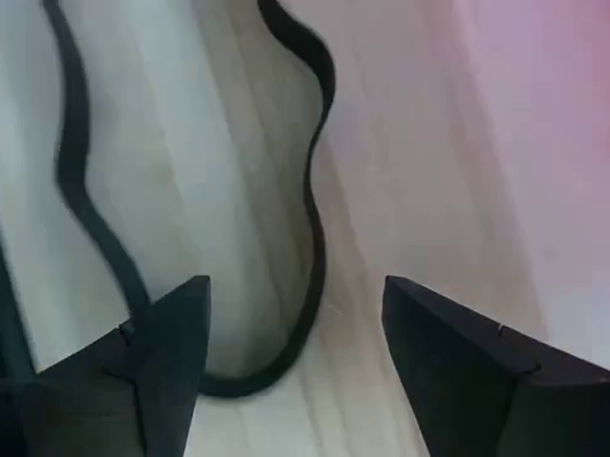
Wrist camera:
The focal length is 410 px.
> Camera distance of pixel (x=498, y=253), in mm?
approx. 121 millimeters
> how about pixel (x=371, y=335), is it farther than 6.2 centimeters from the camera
yes
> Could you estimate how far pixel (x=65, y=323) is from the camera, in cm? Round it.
approx. 11 centimeters
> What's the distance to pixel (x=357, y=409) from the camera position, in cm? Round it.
approx. 12 centimeters
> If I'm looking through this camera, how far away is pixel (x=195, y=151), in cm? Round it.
approx. 11 centimeters
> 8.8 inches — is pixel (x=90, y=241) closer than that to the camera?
yes
